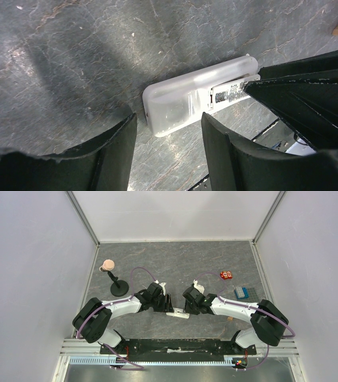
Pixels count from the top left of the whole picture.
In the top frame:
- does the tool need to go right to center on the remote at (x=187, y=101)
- Yes.
